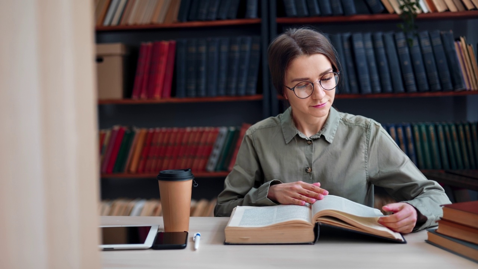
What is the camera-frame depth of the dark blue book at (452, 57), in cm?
216.0
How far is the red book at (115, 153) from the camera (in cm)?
241.6
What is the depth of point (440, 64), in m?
2.166
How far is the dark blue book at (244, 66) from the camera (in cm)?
227.7
